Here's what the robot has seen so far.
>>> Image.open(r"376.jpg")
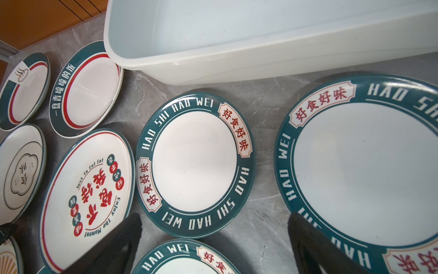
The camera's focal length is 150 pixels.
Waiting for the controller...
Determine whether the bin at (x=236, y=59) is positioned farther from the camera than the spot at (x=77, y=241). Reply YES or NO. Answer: NO.
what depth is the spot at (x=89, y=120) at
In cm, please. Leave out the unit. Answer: 32.1
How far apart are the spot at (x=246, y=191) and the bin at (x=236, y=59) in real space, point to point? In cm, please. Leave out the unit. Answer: 13.6
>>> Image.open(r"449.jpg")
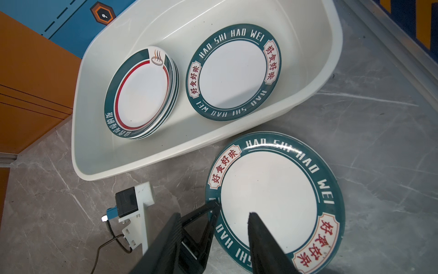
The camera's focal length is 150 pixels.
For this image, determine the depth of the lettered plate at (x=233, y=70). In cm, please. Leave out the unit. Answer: 29.2
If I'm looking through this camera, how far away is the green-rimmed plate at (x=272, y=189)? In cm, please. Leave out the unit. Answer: 22.6
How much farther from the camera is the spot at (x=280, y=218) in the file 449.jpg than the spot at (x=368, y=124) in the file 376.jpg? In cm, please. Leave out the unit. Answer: 4.5
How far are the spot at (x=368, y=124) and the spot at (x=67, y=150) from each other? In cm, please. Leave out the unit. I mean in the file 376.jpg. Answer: 50.5
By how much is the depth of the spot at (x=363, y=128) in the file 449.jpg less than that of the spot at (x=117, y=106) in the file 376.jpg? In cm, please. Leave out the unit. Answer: 9.9
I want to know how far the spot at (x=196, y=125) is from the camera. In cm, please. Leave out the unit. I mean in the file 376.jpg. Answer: 23.5
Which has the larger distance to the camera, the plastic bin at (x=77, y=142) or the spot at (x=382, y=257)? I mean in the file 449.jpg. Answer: plastic bin at (x=77, y=142)
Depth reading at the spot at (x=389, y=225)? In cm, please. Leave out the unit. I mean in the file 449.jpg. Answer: 17.8
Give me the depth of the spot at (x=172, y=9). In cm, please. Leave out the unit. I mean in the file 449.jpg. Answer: 34.5
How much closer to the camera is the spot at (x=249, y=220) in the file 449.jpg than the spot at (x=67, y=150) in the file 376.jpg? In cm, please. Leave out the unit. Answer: 23.2
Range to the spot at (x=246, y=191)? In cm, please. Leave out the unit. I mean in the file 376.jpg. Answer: 17.7
